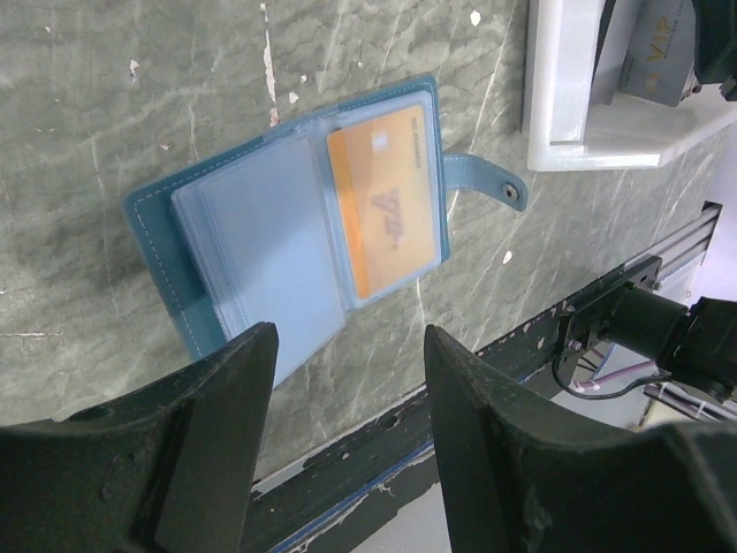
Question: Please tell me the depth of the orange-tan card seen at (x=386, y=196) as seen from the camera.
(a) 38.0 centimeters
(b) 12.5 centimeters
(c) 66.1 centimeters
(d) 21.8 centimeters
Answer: d

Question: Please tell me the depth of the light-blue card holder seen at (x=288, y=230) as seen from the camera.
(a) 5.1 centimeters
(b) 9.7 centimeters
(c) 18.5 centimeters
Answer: c

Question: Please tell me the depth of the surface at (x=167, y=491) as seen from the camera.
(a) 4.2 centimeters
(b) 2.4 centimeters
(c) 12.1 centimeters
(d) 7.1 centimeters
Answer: d

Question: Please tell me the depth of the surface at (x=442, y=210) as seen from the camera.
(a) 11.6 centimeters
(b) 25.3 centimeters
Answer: b

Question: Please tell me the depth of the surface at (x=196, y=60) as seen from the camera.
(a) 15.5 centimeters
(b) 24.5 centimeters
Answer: a

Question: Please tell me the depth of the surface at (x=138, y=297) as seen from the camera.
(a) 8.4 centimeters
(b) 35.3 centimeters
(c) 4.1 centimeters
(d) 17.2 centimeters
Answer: d

